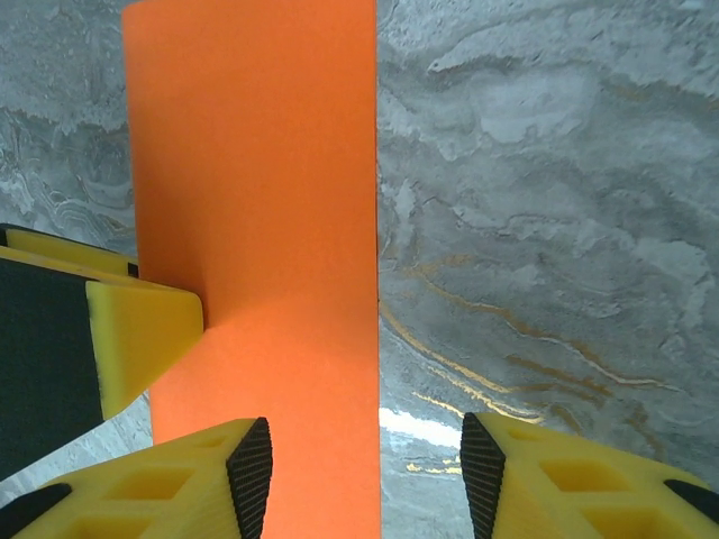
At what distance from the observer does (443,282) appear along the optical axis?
0.370 ft

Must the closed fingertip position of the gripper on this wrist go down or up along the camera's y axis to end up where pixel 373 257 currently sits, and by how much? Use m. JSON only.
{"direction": "up", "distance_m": 0.039}

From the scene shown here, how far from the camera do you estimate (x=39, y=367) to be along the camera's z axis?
0.102 m

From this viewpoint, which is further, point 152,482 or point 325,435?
point 325,435

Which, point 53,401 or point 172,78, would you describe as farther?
point 172,78

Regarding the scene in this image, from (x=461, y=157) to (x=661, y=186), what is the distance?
42 millimetres

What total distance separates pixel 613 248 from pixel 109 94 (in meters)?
0.199

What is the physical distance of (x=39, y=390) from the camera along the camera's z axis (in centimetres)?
10.2

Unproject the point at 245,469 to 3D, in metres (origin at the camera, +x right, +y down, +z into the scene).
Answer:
(-0.021, 0.036, 0.077)

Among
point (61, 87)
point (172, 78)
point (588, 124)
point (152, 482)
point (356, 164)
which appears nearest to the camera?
point (152, 482)

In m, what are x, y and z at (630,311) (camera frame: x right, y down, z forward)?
(0.056, 0.009, 0.091)

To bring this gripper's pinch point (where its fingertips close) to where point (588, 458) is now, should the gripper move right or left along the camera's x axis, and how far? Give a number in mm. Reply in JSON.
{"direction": "right", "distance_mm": 35}

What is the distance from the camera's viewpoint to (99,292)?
107mm

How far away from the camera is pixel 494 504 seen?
73 mm

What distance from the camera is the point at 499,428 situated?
0.265 ft

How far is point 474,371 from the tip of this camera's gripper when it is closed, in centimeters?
3.4

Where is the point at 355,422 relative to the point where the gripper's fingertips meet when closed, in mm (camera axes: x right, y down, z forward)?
(-3, 10, 38)

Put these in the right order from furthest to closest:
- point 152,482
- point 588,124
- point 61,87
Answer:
point 61,87 → point 588,124 → point 152,482

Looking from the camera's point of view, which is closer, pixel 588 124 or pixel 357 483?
pixel 588 124

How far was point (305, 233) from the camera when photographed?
0.127 m

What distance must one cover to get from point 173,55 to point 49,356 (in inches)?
4.16

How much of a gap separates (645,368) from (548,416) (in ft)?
0.077

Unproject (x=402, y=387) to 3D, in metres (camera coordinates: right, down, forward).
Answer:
(0.012, 0.033, 0.122)

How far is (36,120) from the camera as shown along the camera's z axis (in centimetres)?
22.4

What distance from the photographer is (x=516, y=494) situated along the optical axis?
0.063 meters

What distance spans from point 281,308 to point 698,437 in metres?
0.105
